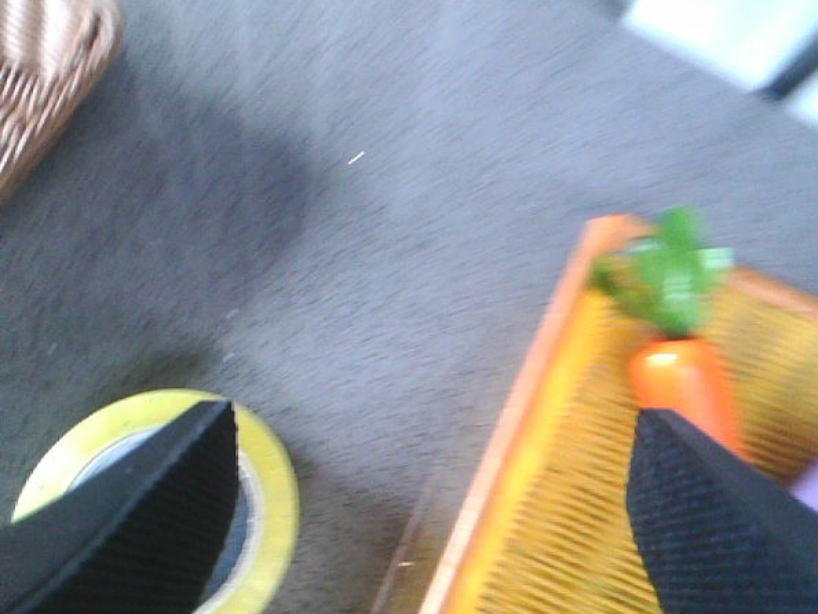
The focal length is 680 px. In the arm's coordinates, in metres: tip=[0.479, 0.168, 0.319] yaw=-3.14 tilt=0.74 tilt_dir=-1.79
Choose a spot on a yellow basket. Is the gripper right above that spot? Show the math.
Yellow basket: pixel (540, 559)
Where the gripper would land: (357, 520)
Error right in the image ~ 0.091 m
Error up in the image ~ -0.020 m
Image right, in the arm's axes = (cos(yaw), sin(yaw)) = (cos(-3.14), sin(-3.14)) = (-1.000, -0.002)
Image up, in the arm's axes = (-sin(yaw), cos(yaw)) = (0.002, -1.000)
Move = error right * image right + error up * image up = 0.091 * (-1.000, -0.002) + (-0.020) * (0.002, -1.000) = (-0.091, 0.020) m
Target = tip + move = (0.479, 0.168) + (-0.091, 0.020) = (0.388, 0.188) m
Distance to move = sqrt((-0.091)**2 + 0.020**2) = 0.093 m
Lined up (within 0.02 m)? 0.093 >= 0.02, so no
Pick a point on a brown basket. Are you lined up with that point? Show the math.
Brown basket: pixel (59, 18)
Where the gripper would land: (357, 520)
Error right in the image ~ -0.167 m
Error up in the image ~ 0.252 m
Image right, in the arm's axes = (cos(yaw), sin(yaw)) = (cos(-3.14), sin(-3.14)) = (-1.000, -0.002)
Image up, in the arm's axes = (-sin(yaw), cos(yaw)) = (0.002, -1.000)
Move = error right * image right + error up * image up = -0.167 * (-1.000, -0.002) + 0.252 * (0.002, -1.000) = (0.168, -0.252) m
Target = tip + move = (0.479, 0.168) + (0.168, -0.252) = (0.647, -0.084) m
Distance to move = sqrt(0.168**2 + (-0.252)**2) = 0.303 m
Lined up (within 0.02 m)? 0.303 >= 0.02, so no
